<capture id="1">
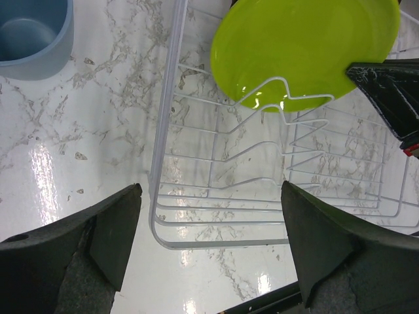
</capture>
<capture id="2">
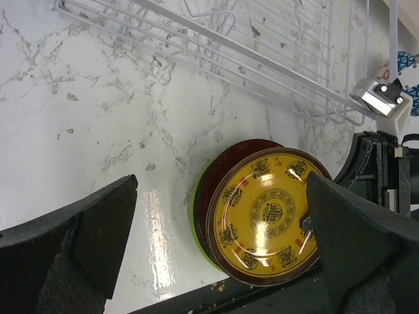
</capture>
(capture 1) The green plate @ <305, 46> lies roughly 161 mm from the fingertips.
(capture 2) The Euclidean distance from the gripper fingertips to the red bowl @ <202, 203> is 165 mm.
